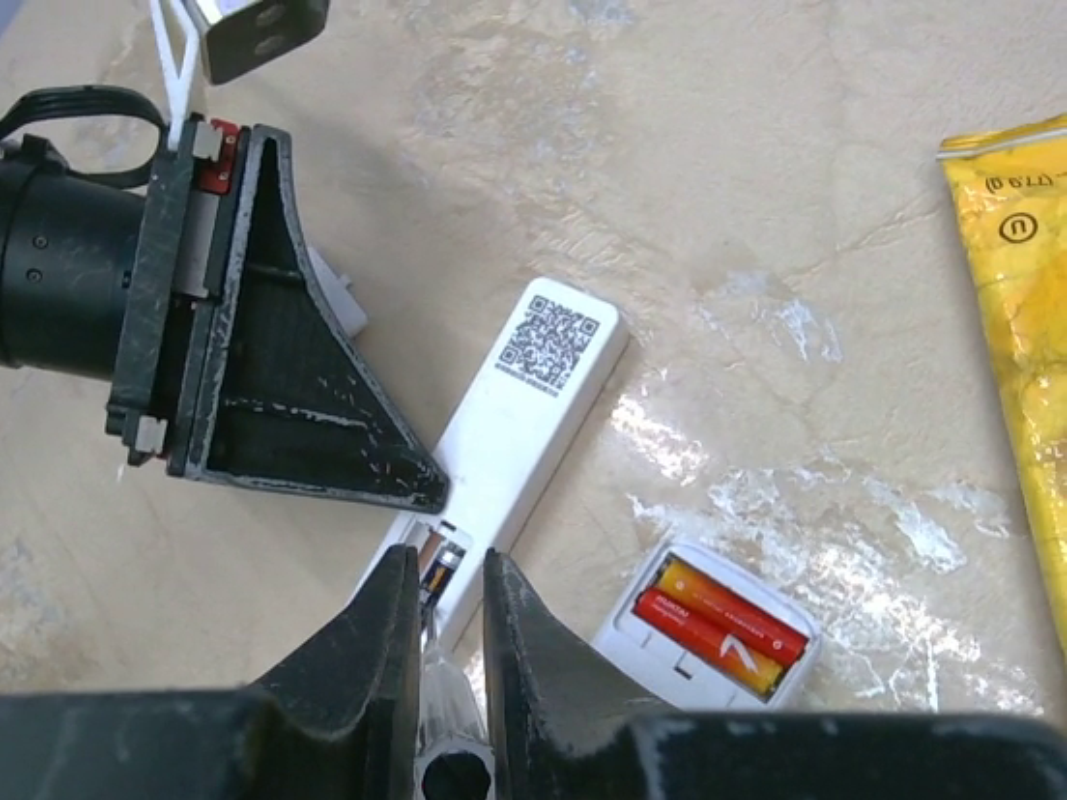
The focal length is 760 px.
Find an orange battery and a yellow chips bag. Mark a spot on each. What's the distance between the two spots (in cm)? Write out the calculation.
Orange battery: pixel (677, 580), depth ≈ 22.5 cm
Yellow chips bag: pixel (1009, 174), depth ≈ 21.2 cm
Offset in the image plane ≈ 14.7 cm
Depth offset = 22.5 − 21.2 = 1.3 cm
Total distance = √(offset in the image plane² + depth offset²) = √(14.7² + 1.3²) = 14.8 cm
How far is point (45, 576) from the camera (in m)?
0.344
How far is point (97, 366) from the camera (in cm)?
21.4
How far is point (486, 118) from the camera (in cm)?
30.3
